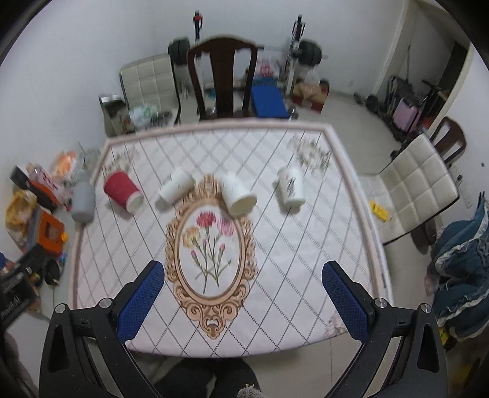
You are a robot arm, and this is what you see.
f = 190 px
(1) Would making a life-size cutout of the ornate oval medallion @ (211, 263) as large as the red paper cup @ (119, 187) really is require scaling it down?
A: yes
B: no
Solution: A
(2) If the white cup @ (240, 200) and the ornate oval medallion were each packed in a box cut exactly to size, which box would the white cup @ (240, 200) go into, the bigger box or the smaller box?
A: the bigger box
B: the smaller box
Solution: B
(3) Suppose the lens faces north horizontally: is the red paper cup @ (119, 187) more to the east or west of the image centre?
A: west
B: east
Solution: A
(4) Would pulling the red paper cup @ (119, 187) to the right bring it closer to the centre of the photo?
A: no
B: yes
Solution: B
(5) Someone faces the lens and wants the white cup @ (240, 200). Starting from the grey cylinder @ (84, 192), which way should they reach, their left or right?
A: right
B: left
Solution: B
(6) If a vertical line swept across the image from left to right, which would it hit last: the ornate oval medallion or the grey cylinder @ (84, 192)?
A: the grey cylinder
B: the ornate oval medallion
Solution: B
